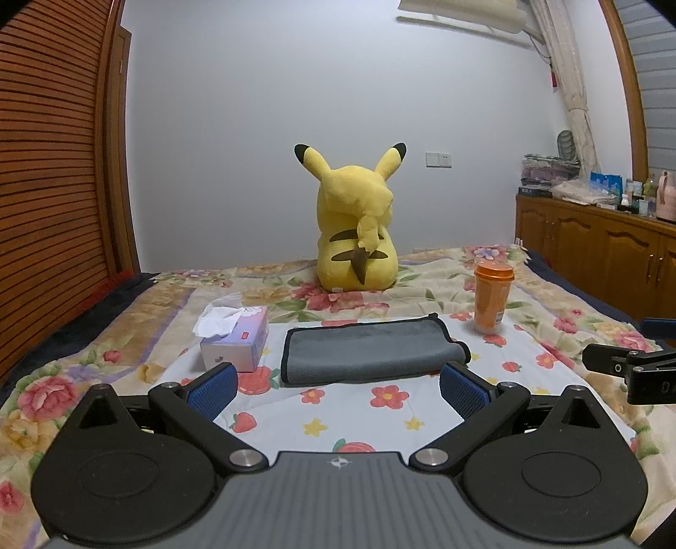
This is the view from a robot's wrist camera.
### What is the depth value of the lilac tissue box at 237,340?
Around 48.6 cm

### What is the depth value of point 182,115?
Around 154.3 cm

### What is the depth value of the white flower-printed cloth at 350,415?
Around 39.7 cm

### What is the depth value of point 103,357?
Around 49.7 cm

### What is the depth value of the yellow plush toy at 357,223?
Around 83.5 cm

